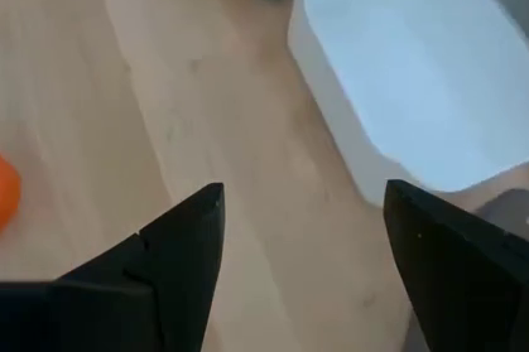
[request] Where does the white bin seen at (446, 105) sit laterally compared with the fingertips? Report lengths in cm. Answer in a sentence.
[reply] The arm's lateral step to align the jaws with the white bin seen at (446, 105) is 14.8 centimeters to the right.
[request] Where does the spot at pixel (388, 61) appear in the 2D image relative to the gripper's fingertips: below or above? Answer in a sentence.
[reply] The spot at pixel (388, 61) appears above the gripper's fingertips in the 2D image.
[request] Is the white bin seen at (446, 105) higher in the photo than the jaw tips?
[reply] Yes.
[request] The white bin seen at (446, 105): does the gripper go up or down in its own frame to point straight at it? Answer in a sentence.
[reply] In the gripper frame, the vertical direction toward the white bin seen at (446, 105) is down.
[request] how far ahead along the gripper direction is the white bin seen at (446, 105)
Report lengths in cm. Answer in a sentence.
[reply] Along the tool axis, the white bin seen at (446, 105) sits beyond the tool tip by 24.1 centimeters.
